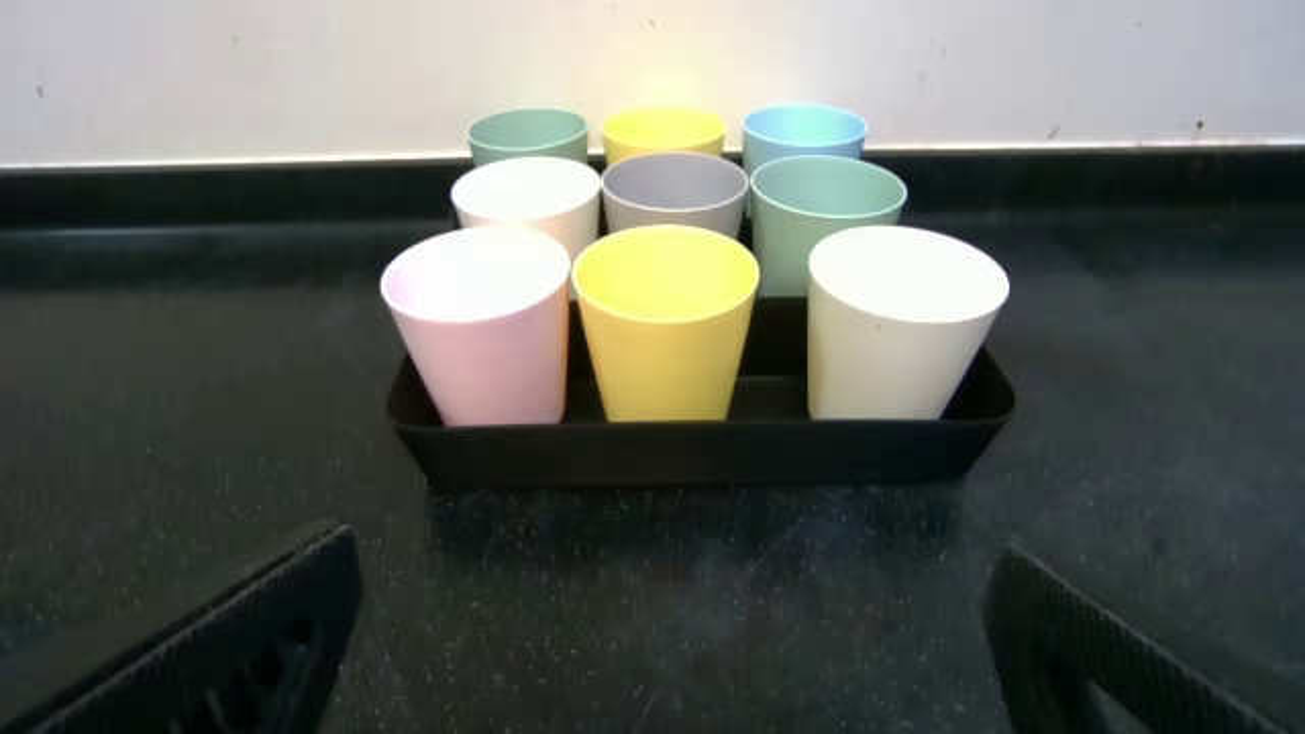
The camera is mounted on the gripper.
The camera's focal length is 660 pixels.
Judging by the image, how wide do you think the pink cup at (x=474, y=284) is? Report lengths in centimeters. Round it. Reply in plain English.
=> The span of the pink cup at (x=474, y=284) from edge to edge is 7 cm.
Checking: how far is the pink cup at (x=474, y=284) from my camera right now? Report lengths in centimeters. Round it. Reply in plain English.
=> Measured from the camera, the pink cup at (x=474, y=284) is 29 cm away.
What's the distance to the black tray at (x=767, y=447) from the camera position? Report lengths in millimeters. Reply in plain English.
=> Measured from the camera, the black tray at (x=767, y=447) is 276 mm away.
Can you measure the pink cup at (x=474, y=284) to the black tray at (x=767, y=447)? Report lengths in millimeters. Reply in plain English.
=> The distance separating the pink cup at (x=474, y=284) and the black tray at (x=767, y=447) is roughly 145 mm.
